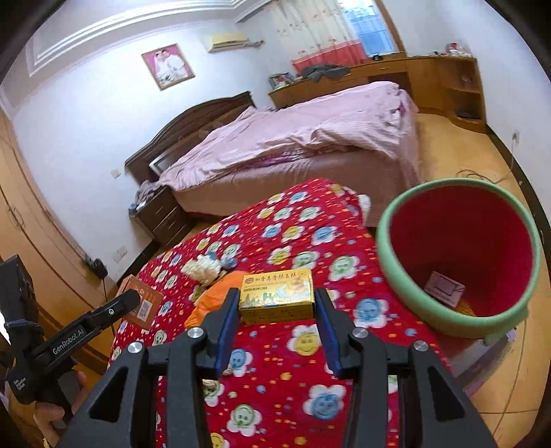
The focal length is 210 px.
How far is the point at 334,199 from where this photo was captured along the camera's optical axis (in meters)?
0.375

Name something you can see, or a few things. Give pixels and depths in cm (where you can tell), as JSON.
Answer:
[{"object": "green-rimmed red bin", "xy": [454, 324]}, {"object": "pink packet", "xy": [444, 286], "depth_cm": 33.0}, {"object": "orange bag", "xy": [214, 296], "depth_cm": 28.7}, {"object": "crumpled cream wad", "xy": [202, 269], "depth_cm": 32.5}, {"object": "table", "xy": [309, 362], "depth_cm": 18.7}, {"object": "small yellow box", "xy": [276, 291], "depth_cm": 11.3}]

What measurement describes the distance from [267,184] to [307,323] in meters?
0.915

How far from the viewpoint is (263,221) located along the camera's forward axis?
1.386 ft

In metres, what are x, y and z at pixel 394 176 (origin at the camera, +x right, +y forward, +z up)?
(0.427, 0.659, 0.230)

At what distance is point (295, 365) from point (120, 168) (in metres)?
2.332

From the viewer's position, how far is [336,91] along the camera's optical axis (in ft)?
7.955

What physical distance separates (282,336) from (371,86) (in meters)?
2.117

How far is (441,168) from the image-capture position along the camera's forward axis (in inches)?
43.39

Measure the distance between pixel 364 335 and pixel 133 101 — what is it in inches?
106.15

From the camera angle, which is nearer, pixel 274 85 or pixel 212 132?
pixel 212 132

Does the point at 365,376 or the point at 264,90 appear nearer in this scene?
the point at 365,376

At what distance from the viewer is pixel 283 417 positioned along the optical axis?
0.493ft

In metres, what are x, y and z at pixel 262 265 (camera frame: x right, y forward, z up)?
(-0.022, 0.328, -0.040)

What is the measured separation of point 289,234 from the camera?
1.169 ft

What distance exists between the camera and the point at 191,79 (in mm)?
2003

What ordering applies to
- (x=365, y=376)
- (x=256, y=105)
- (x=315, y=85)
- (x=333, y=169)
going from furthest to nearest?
1. (x=256, y=105)
2. (x=315, y=85)
3. (x=333, y=169)
4. (x=365, y=376)

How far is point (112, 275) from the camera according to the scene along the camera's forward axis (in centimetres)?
167.3
